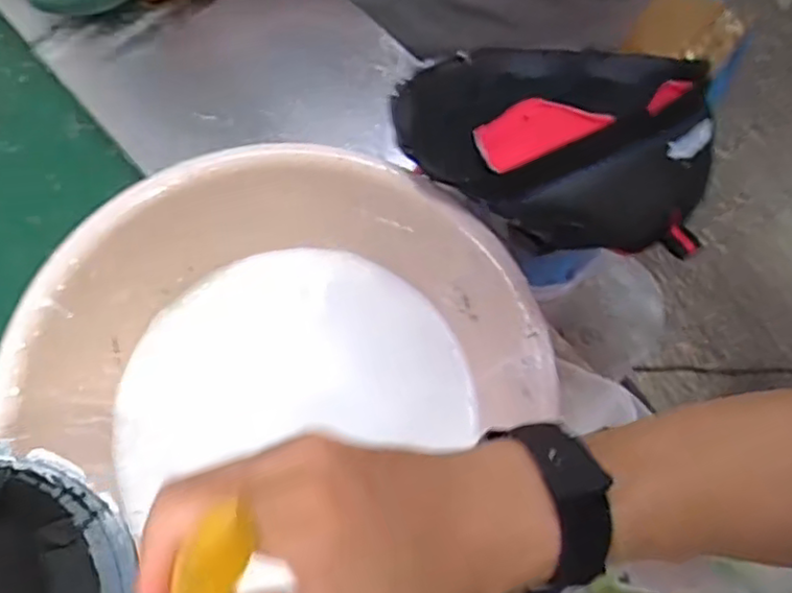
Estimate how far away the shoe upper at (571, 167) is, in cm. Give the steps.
Edge pixels: (395, 139), (711, 153)
Real size: about 19.6 cm
Size in the image = sqrt((711 - 395)^2 + (153 - 139)^2) = 316 px
Focal length: about 700 px
Distance = focal length * real size / size in the image = 700 * 19.6 / 316 = 43.4 cm
